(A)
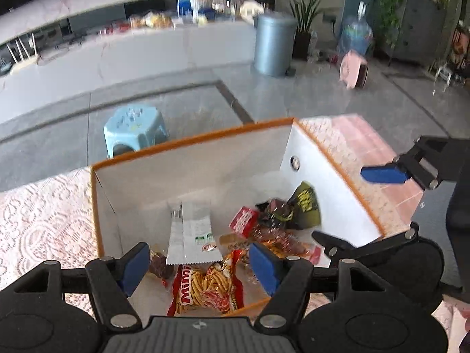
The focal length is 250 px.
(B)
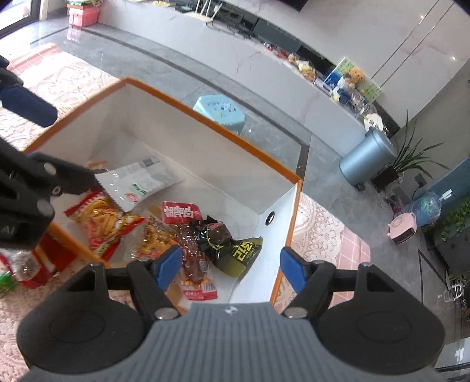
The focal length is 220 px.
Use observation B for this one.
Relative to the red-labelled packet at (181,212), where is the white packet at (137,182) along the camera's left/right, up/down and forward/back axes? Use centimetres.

left 5.8 centimetres, up 3.8 centimetres, back 1.4 centimetres

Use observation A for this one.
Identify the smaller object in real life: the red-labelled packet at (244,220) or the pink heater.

the red-labelled packet

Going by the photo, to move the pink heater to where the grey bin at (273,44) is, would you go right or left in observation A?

left

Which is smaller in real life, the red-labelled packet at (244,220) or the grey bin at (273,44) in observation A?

the red-labelled packet

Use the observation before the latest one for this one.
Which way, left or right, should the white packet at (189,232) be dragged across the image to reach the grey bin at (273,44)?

right

